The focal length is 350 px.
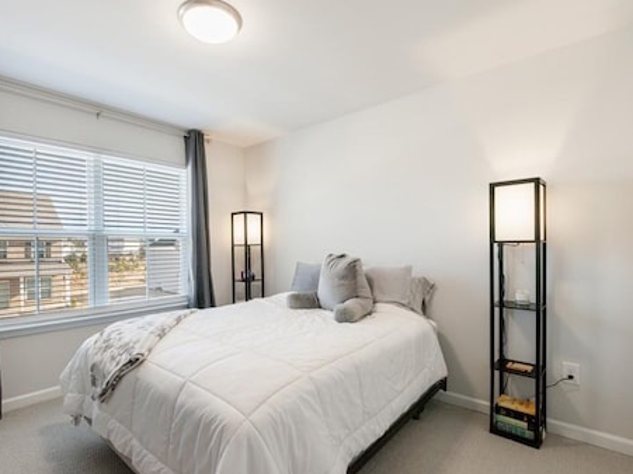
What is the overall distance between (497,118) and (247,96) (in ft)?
6.21

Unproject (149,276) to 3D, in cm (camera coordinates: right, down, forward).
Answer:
(-169, 40, 336)

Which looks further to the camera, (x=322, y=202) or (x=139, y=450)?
(x=322, y=202)

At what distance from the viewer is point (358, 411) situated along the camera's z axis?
1.59 meters

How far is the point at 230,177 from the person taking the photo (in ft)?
13.5

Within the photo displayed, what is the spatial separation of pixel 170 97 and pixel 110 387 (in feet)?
7.48

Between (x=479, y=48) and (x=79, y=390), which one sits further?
(x=479, y=48)

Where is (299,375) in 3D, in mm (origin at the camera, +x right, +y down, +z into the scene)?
(-76, 562, 1402)

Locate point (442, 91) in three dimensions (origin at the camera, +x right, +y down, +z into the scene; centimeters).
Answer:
(96, -112, 281)

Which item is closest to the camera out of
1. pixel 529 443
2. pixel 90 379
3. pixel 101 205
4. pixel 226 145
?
pixel 90 379

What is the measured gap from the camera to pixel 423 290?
2.75 metres

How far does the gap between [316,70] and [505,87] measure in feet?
4.32

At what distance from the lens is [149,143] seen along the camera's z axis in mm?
3337

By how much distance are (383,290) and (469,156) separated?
1181 millimetres

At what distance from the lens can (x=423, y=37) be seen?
2.19 meters

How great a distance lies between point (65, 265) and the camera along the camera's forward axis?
2786mm

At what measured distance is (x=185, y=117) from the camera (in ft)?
10.8

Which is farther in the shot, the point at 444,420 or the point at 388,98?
the point at 388,98

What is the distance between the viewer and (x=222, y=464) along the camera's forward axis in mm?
1060

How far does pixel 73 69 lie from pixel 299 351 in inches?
96.8

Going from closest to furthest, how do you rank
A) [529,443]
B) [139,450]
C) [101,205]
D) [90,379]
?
[139,450] < [90,379] < [529,443] < [101,205]

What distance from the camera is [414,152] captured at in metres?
2.95

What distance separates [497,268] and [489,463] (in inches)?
47.3
